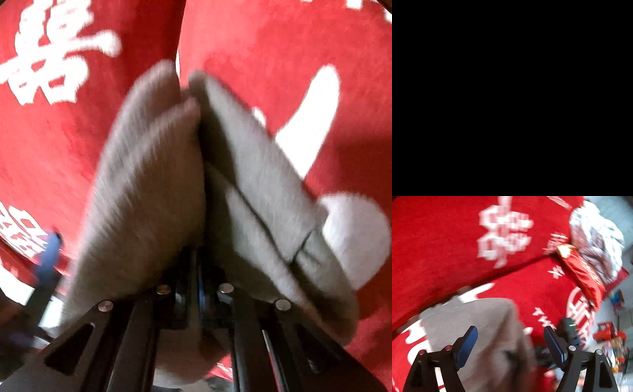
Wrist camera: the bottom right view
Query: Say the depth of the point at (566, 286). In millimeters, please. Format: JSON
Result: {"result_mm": 464}
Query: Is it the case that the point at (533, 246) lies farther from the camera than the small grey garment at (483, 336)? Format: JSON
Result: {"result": true}
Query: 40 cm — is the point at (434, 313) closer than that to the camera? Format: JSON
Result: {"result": true}
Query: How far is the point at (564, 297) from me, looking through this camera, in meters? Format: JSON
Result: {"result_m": 0.431}
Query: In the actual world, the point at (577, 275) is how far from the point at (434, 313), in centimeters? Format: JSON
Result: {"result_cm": 62.7}
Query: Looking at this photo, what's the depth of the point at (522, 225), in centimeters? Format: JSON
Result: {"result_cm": 24.3}
